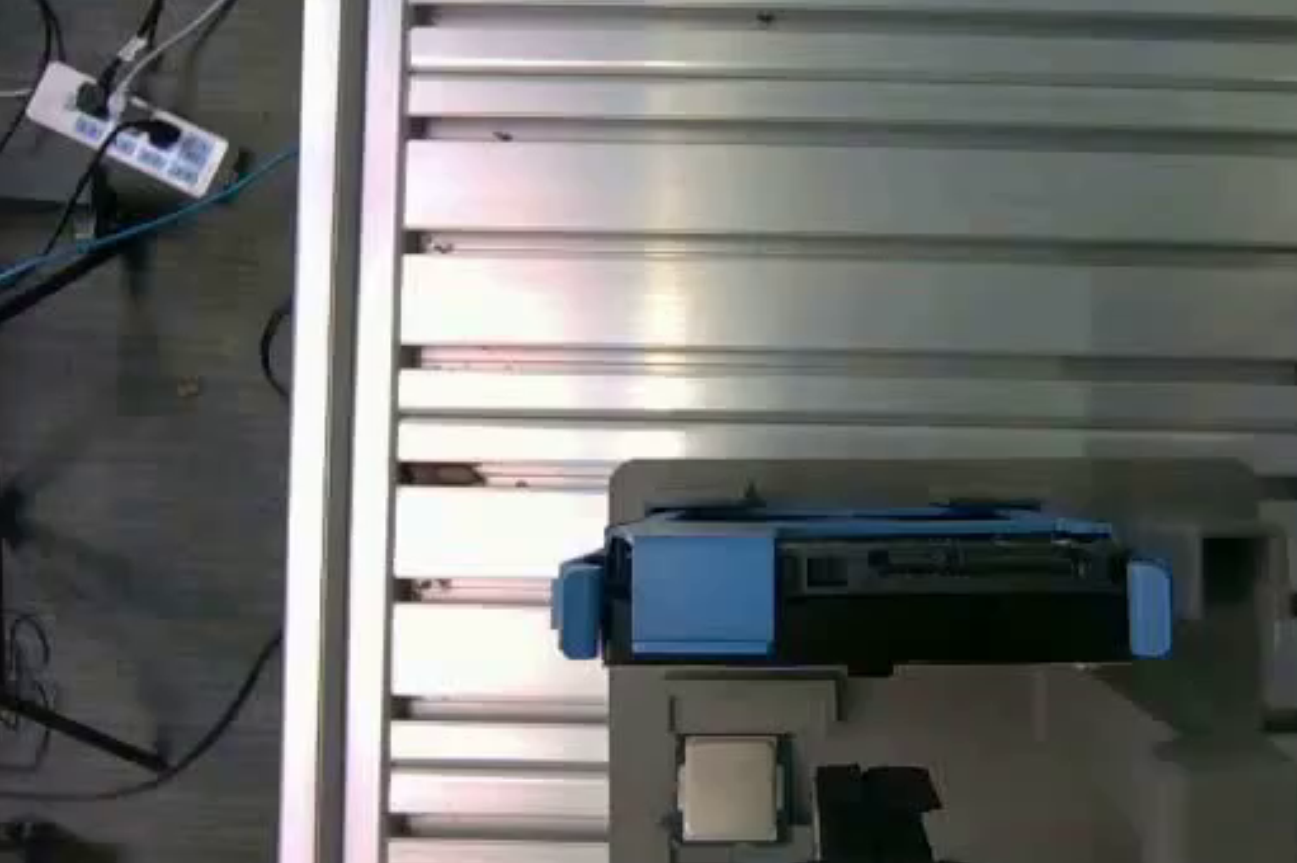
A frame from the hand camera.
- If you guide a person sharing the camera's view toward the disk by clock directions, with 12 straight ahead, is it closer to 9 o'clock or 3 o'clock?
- 3 o'clock
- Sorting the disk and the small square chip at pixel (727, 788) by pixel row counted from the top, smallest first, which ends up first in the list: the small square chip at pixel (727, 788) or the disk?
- The disk
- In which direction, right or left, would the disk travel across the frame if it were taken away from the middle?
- Right
